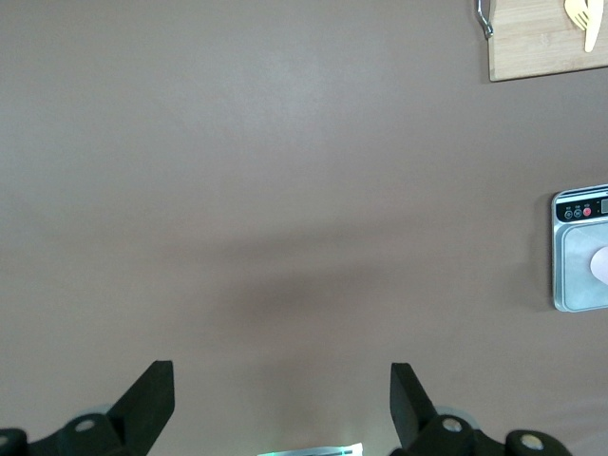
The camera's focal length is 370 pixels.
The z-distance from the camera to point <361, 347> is 24.7 in.
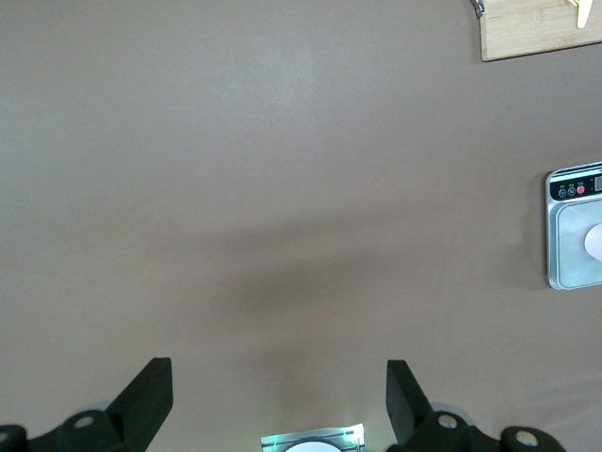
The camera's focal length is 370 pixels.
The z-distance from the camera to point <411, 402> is 4.6 in.
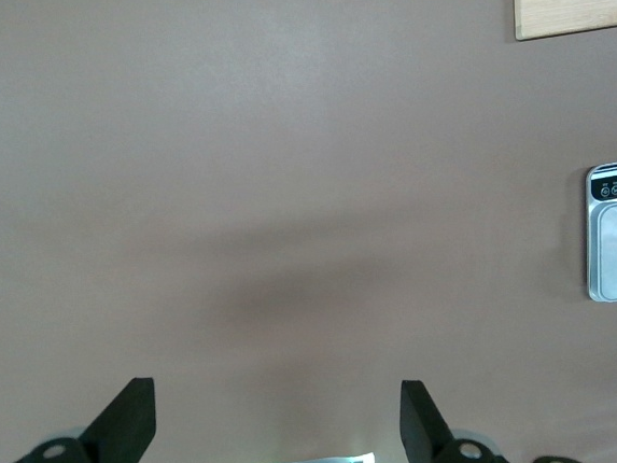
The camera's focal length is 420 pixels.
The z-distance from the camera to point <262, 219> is 22.8 in.
